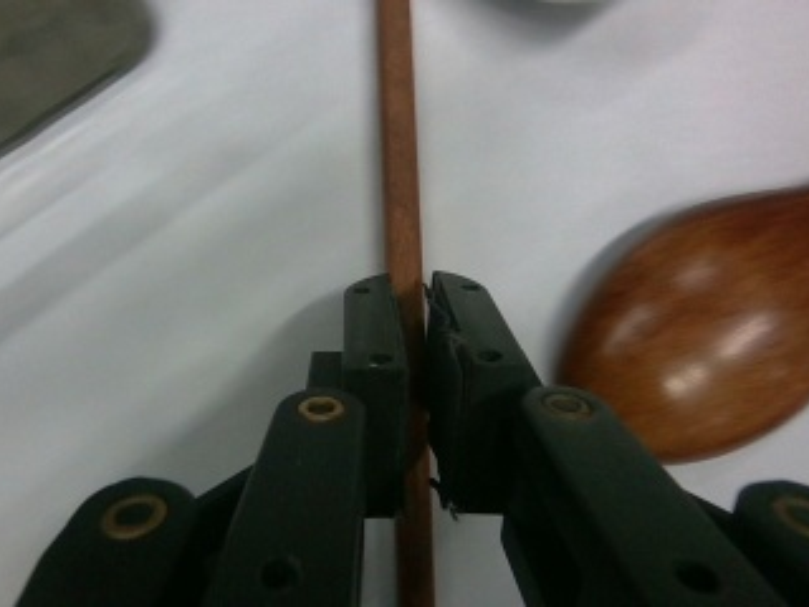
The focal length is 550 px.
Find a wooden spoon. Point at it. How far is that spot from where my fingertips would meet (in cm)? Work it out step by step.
Where the fingertips would meet: at (406, 340), depth ≈ 11.4 cm
Wooden spoon: at (721, 335), depth ≈ 9.6 cm
Forward = object depth − fingertip depth = 9.6 − 11.4 = -1.8 cm
Right of the fingertips ≈ 5.4 cm
Down from the fingertips ≈ -0.2 cm
Distance = √(forward² + right² + down²) = √((-1.8)² + 5.4² + (-0.2)²) = 5.7 cm
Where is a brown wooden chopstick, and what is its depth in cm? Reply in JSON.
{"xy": [400, 153], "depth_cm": 11.5}
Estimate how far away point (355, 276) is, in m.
0.111
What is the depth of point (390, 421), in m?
0.078
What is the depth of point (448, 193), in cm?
11.8
